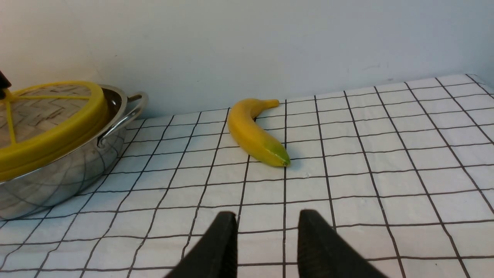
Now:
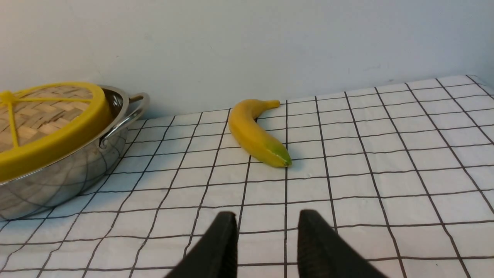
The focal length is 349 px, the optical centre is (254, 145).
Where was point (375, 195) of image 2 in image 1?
[374, 195]
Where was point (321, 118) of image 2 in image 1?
[320, 118]
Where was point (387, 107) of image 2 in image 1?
[387, 107]
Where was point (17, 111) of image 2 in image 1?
[15, 109]
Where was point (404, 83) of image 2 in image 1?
[403, 83]
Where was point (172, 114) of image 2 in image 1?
[171, 114]
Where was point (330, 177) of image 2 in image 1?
[329, 177]
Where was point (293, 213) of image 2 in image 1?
[292, 213]
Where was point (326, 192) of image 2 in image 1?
[325, 192]
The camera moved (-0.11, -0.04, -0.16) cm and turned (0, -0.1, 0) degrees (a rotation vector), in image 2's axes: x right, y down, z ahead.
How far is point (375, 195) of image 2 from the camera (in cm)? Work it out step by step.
Same point in image 1: (374, 195)
Lens distortion: small
Corrected for the turn = (374, 195) rotated by (0, 0.1, 0) degrees = (375, 195)
Parallax in x = 375 − 375 = 0 px, too small to triangulate
Depth ≈ 35.3 cm
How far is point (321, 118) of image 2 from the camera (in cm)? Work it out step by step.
Same point in image 1: (320, 118)
Lens distortion: small
Corrected for the turn = (320, 118) rotated by (0, 0.1, 0) degrees = (321, 118)
Parallax in x = 321 − 321 = 0 px, too small to triangulate
Depth ≈ 50.2 cm
